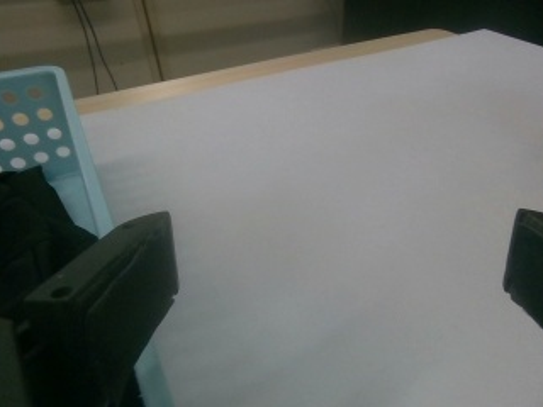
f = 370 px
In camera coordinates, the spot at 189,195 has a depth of 28.9 centimetres.
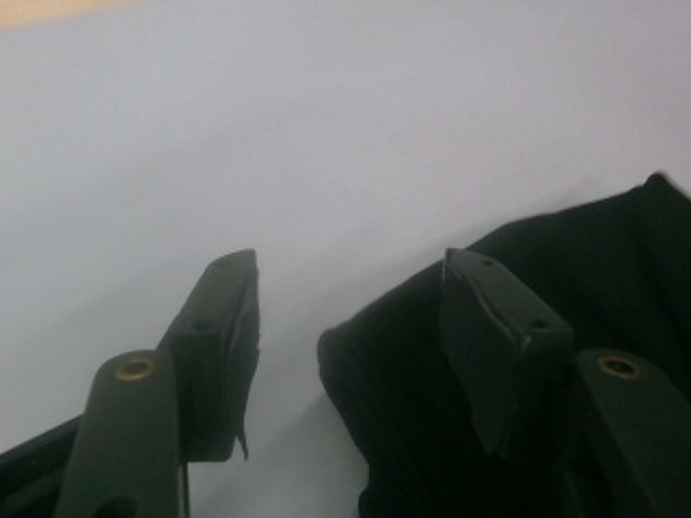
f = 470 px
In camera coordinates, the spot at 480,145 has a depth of 20.8 centimetres.
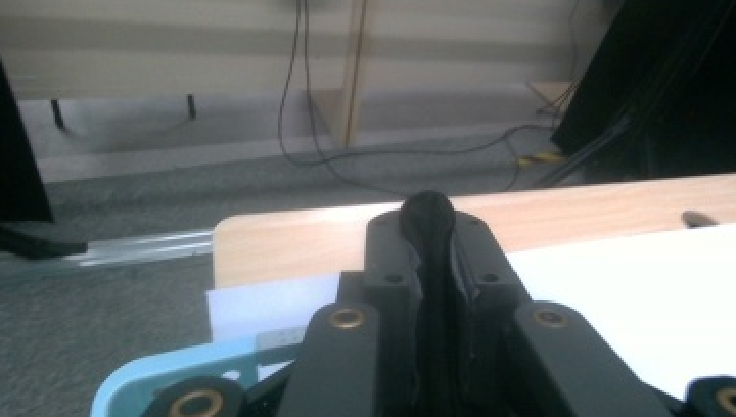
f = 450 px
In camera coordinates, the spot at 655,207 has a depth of 52.5 centimetres.
